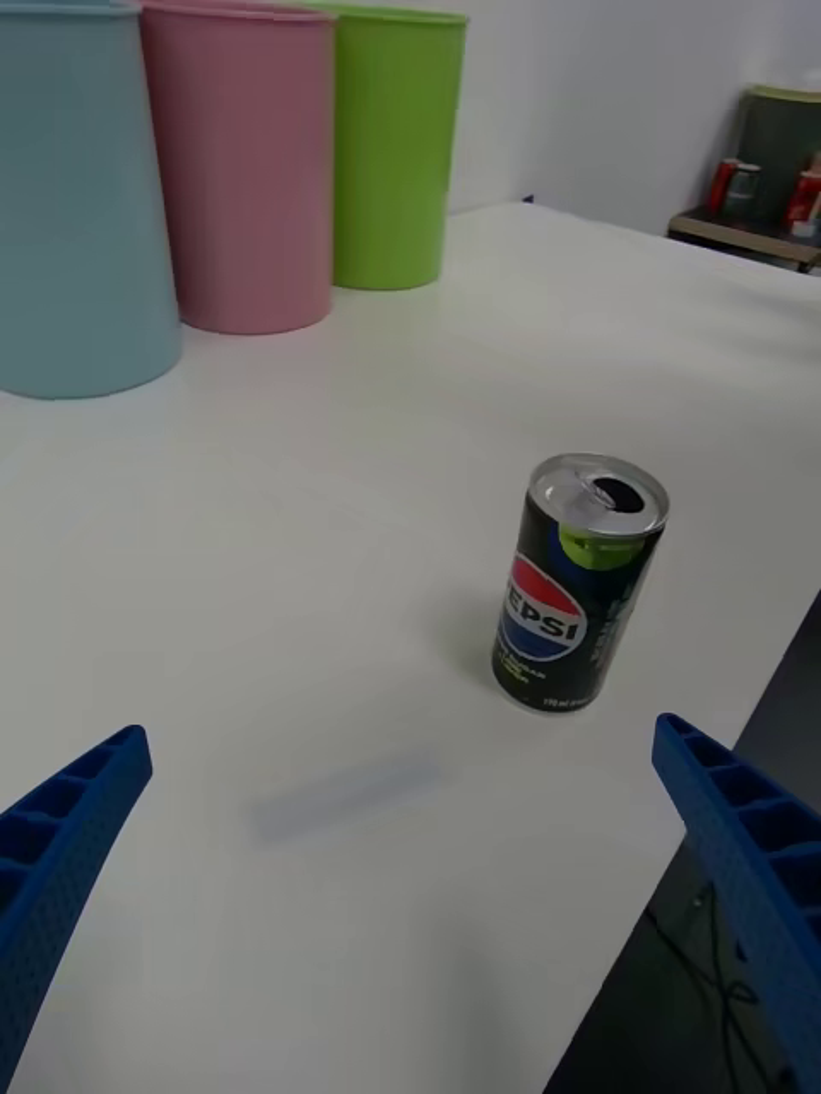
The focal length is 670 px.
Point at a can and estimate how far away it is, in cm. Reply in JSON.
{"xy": [577, 583], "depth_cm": 24.6}
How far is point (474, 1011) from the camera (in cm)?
20.8
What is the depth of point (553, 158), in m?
1.020
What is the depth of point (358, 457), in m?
0.442
